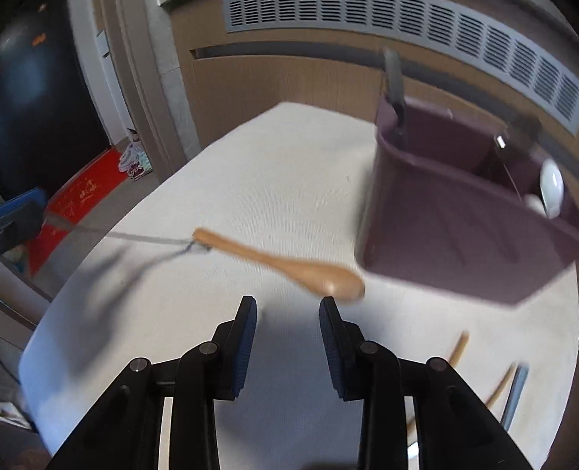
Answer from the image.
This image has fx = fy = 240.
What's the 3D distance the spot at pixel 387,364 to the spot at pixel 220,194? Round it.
21 cm
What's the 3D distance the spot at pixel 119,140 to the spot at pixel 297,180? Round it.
199 cm
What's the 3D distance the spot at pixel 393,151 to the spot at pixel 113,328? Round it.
23 cm
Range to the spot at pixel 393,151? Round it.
9 cm
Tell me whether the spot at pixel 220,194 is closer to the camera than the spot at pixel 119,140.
Yes
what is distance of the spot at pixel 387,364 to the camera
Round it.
6 cm
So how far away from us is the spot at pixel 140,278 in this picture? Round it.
18 cm
